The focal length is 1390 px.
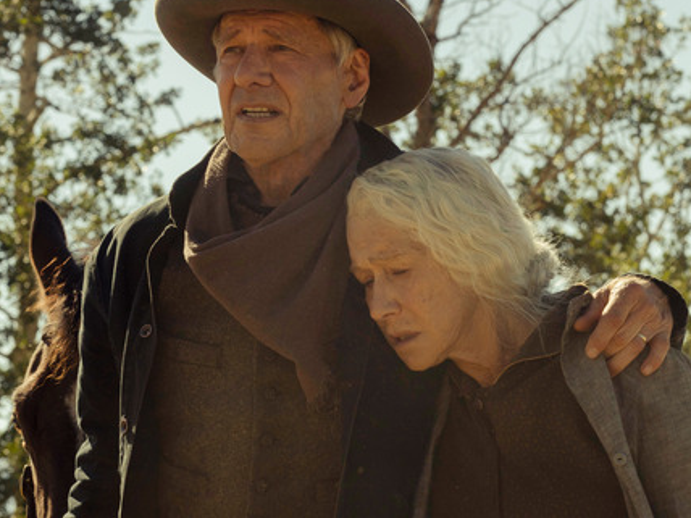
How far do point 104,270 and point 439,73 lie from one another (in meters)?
7.62

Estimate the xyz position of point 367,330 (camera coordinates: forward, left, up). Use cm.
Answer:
(272, -4, -14)

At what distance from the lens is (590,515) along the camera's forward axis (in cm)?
239

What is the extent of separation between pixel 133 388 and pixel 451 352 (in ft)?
2.13

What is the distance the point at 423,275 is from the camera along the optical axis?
2574 millimetres

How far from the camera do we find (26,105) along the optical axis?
11.7m

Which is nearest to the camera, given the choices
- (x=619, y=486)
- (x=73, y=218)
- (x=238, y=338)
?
(x=619, y=486)

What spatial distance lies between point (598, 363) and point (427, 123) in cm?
779

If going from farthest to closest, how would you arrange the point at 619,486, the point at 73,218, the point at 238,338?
the point at 73,218 → the point at 238,338 → the point at 619,486

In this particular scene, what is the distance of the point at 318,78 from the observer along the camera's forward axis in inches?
113

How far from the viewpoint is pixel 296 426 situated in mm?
2766

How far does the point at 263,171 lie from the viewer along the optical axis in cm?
293

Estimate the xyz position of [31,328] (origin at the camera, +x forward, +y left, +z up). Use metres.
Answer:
(8.63, 1.96, -0.43)

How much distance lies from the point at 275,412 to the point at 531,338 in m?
0.56

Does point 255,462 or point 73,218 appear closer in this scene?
point 255,462

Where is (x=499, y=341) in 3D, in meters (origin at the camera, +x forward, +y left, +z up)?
(2.59, -0.29, -0.15)

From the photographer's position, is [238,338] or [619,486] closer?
[619,486]

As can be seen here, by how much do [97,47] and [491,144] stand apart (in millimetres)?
3206

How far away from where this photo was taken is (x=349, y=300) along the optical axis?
2734 mm

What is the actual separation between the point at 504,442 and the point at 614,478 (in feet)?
0.69

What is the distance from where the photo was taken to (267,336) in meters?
2.68

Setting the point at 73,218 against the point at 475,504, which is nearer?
the point at 475,504

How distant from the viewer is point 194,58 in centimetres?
320
